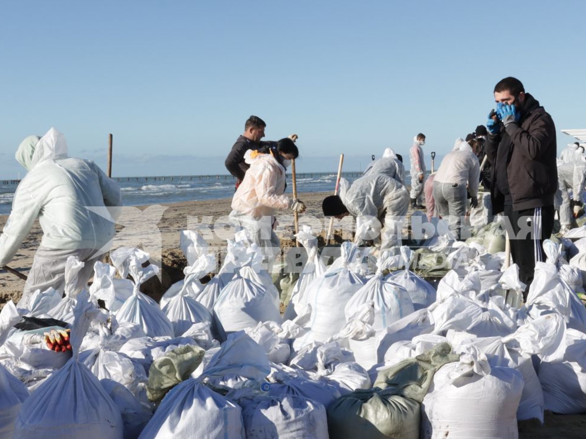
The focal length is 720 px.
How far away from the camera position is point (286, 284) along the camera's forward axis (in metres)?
5.32

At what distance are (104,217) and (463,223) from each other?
4.67m

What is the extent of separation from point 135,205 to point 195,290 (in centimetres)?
2106

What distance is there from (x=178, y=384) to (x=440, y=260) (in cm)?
377

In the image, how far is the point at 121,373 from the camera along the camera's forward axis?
2726 millimetres

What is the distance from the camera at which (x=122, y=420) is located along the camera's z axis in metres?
2.23

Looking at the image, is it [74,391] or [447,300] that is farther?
[447,300]

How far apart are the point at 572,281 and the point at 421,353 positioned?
10.1ft

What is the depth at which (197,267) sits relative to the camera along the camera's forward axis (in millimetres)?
4532

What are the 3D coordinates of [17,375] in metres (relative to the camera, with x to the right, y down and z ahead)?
(-1.05, 0.59, 2.75)

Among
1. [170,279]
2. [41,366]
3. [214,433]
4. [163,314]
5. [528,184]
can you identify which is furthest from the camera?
[170,279]

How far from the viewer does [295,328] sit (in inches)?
139

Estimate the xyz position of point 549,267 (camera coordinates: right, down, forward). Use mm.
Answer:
(1409, 263, 3926)

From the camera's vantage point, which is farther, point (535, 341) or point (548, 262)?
point (548, 262)

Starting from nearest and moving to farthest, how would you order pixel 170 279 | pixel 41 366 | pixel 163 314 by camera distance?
pixel 41 366 → pixel 163 314 → pixel 170 279

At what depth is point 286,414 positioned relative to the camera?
2.16 m

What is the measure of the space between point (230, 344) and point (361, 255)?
2.31 m

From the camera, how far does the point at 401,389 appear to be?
2.49 metres

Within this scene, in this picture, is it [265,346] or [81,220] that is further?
[81,220]

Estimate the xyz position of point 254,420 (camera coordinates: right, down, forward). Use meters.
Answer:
(-0.12, 0.61, 2.16)

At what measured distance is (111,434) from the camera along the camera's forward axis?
2.12 metres

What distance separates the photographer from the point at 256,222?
17.4 feet

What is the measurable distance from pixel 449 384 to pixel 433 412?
0.11m
